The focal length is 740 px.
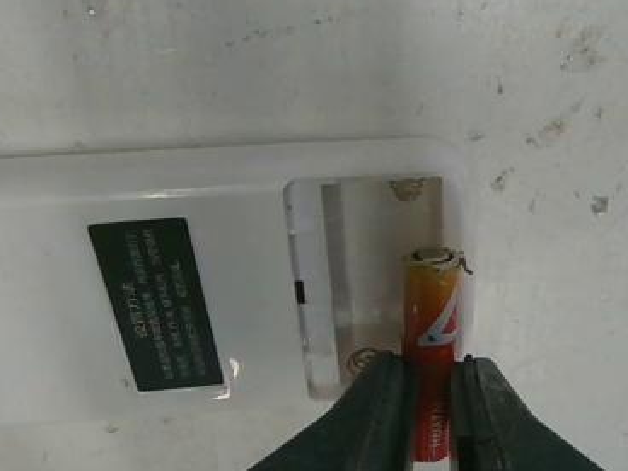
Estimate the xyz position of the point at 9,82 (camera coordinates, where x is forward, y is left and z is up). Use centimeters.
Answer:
(14.6, 5.3, 2.7)

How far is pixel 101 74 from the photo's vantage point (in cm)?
14.4

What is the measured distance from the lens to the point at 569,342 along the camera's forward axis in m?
0.166

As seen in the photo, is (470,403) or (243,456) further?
(243,456)

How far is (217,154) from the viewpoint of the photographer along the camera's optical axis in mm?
141

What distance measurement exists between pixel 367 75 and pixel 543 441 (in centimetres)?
7.7

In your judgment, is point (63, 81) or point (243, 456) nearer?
point (63, 81)

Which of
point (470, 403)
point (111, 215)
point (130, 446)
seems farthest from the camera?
point (130, 446)

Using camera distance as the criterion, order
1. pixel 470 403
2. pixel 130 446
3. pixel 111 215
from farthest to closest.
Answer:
1. pixel 130 446
2. pixel 111 215
3. pixel 470 403

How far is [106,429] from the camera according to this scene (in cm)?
18.1

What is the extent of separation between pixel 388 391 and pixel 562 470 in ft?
0.137

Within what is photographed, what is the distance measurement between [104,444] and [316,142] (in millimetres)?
92

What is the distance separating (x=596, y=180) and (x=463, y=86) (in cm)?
3.5

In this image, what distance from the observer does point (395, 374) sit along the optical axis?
131 millimetres

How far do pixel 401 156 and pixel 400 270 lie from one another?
0.073 ft

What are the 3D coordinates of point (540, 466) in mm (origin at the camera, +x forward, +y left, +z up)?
(84, -27, -28)

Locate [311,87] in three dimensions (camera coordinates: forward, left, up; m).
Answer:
(0.143, 0.000, 0.027)

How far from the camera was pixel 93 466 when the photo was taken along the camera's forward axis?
0.186m

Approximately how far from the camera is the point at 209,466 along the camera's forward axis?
0.609ft

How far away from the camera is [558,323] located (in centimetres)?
16.4

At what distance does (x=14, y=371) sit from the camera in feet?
0.500

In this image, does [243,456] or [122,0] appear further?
[243,456]

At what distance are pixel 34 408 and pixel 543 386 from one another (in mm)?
111
